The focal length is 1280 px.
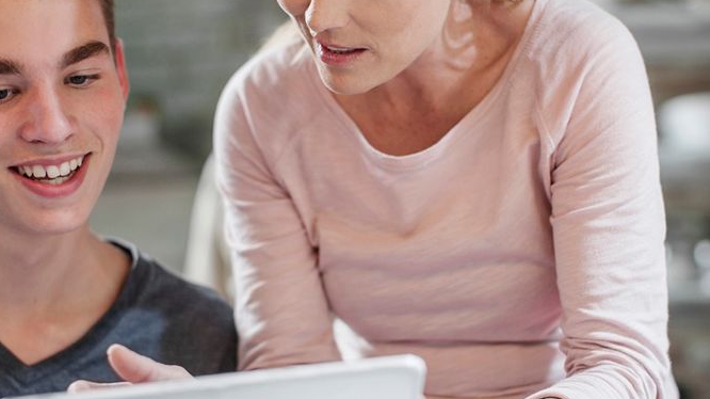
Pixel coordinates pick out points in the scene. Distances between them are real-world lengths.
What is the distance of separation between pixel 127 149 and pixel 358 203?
2.56m

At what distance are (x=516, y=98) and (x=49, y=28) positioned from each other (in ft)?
1.84

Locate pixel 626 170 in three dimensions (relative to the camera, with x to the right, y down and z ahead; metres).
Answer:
(0.30, -0.03, 1.43)

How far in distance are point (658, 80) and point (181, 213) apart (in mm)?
1624

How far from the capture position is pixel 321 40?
1407 mm

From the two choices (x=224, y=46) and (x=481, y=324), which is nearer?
(x=481, y=324)

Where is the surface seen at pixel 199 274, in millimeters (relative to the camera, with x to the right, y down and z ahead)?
(-358, 173, 2950)

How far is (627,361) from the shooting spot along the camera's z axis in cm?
133

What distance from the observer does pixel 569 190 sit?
1.44m

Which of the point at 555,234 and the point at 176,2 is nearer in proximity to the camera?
the point at 555,234

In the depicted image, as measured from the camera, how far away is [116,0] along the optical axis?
452cm

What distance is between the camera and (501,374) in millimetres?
1528

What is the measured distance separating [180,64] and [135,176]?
0.42 m

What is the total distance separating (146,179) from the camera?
4.33m

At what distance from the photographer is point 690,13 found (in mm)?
3774

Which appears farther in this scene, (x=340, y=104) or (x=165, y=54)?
(x=165, y=54)

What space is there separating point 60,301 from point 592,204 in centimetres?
68

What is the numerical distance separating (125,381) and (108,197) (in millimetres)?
3024

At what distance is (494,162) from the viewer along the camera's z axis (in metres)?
1.52

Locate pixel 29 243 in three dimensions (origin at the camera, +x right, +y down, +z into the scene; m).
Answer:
(-0.41, 0.06, 1.60)

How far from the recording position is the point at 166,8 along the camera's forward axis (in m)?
4.45
